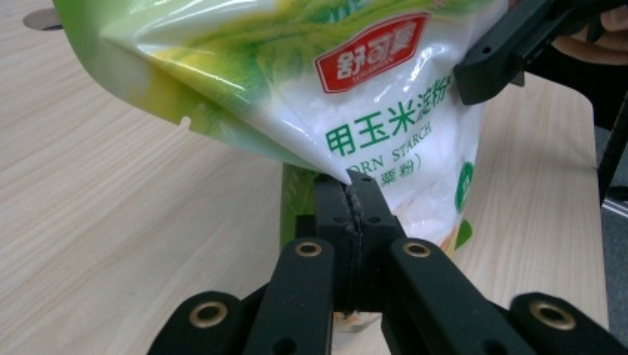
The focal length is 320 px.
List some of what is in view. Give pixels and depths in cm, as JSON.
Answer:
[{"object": "bag", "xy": [311, 82], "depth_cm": 9.1}]

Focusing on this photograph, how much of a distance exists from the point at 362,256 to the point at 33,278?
7.22 inches

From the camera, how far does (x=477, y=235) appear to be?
0.710 feet

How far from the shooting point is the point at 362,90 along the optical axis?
97 mm

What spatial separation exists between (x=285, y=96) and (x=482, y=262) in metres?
0.18

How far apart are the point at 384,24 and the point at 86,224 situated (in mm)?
195

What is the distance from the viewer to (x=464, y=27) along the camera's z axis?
0.368 ft

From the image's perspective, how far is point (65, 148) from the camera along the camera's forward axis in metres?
0.22

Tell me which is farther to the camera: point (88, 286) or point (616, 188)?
point (616, 188)

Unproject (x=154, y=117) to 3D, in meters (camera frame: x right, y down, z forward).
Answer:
(-0.124, -0.047, 0.248)

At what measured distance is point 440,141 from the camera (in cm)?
12.4

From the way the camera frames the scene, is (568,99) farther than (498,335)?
Yes

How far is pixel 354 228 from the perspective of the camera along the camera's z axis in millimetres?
80

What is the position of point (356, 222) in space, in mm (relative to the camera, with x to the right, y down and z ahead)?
(11, 11, 82)

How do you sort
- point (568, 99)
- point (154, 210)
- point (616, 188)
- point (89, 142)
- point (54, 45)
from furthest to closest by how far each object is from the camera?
point (616, 188) > point (568, 99) > point (54, 45) > point (89, 142) > point (154, 210)

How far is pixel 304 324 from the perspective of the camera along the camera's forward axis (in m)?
0.05

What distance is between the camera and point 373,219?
8.1 centimetres

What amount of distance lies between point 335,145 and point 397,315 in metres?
0.05
